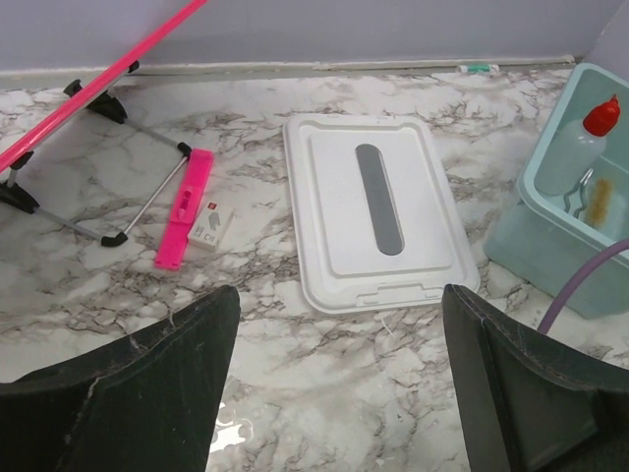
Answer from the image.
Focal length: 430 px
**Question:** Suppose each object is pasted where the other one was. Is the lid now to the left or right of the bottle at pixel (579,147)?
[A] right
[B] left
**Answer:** A

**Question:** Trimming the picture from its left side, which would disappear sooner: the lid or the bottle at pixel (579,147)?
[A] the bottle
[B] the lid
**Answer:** B

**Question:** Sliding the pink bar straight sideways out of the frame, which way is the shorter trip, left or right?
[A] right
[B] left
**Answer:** B

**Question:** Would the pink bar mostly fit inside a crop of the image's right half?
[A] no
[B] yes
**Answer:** A

